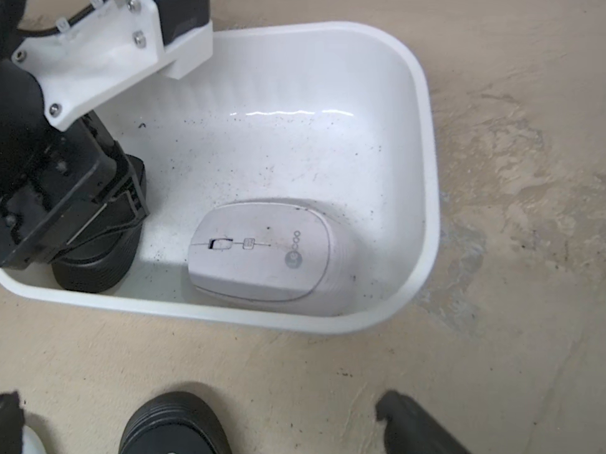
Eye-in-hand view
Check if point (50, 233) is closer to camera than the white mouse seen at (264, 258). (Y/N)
Y.
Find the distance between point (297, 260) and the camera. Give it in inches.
About 9.3 inches.
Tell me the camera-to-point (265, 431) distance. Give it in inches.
About 9.4 inches.
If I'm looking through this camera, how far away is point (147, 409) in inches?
About 8.7 inches.
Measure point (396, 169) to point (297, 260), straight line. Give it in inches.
About 3.6 inches.
